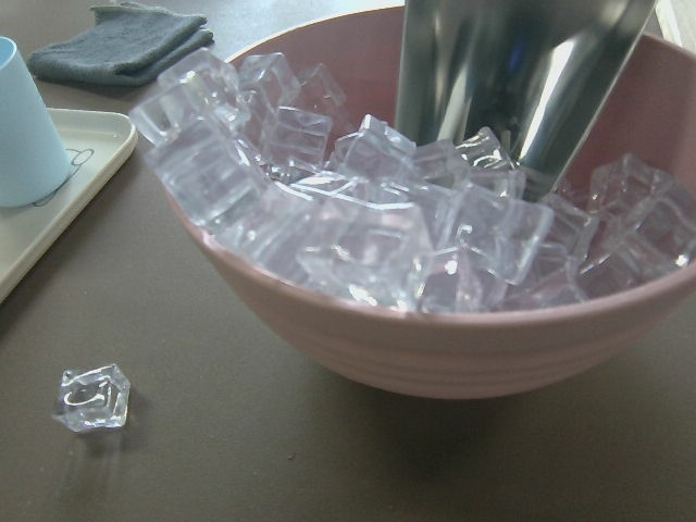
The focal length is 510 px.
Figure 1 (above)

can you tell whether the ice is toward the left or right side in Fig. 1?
left
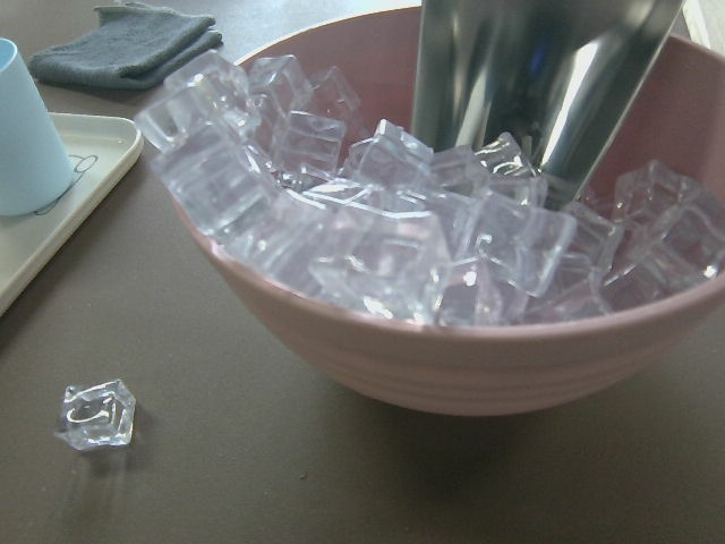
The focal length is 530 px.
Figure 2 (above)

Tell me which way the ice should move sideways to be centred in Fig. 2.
right
